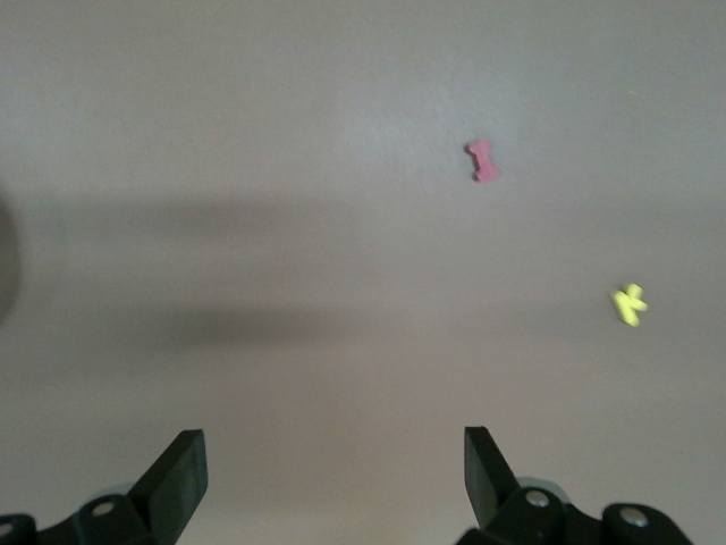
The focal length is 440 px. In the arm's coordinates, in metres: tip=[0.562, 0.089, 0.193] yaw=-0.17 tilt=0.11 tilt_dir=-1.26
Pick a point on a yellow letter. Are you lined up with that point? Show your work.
Yellow letter: at (629, 303)
Where the gripper would land: (337, 294)
Gap right in the image: about 0.251 m
Gap up in the image: about -0.013 m
Image right, in the arm's axes = (cos(yaw), sin(yaw)) = (cos(-0.17), sin(-0.17)) = (0.986, -0.169)
Image up, in the arm's axes = (-sin(yaw), cos(yaw)) = (0.169, 0.986)
Move = gap right * image right + gap up * image up = 0.251 * (0.986, -0.169) + (-0.013) * (0.169, 0.986) = (0.245, -0.055) m
Goal = tip + move = (0.562, 0.089) + (0.245, -0.055) = (0.807, 0.034) m
Length of the move = sqrt(0.245^2 + (-0.055)^2) = 0.251 m
Lined up (within 0.02 m)? 0.251 >= 0.02, so no
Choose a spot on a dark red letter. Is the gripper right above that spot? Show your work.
Dark red letter: at (484, 159)
Where the gripper would land: (337, 294)
Gap right in the image: about 0.118 m
Gap up in the image: about 0.107 m
Image right, in the arm's axes = (cos(yaw), sin(yaw)) = (cos(-0.17), sin(-0.17)) = (0.986, -0.169)
Image up, in the arm's axes = (-sin(yaw), cos(yaw)) = (0.169, 0.986)
Move = gap right * image right + gap up * image up = 0.118 * (0.986, -0.169) + 0.107 * (0.169, 0.986) = (0.134, 0.086) m
Goal = tip + move = (0.562, 0.089) + (0.134, 0.086) = (0.696, 0.175) m
Length of the move = sqrt(0.134^2 + 0.086^2) = 0.159 m
Lined up (within 0.02 m)? 0.159 >= 0.02, so no
